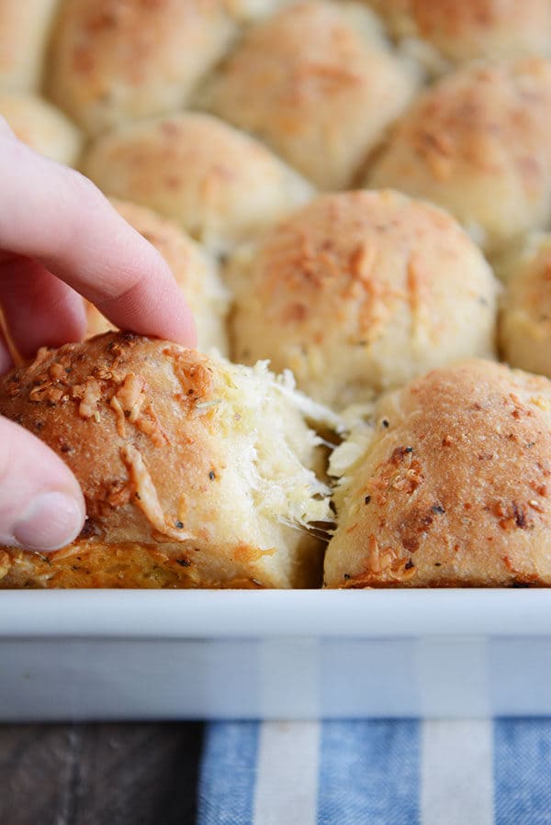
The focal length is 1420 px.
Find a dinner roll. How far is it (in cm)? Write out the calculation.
Location: (363, 295)
Endpoints: (236, 306), (495, 283)
Size in the image = √((495 − 236)² + (306 − 283)²) = 260 px
Actual size ≈ 6.0 cm
Distance = focal length × actual size ÷ size in the image = 1420 × 6.0 ÷ 260 = 32.8 cm
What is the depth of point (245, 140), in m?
0.39
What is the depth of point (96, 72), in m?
0.41
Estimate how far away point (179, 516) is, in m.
0.27
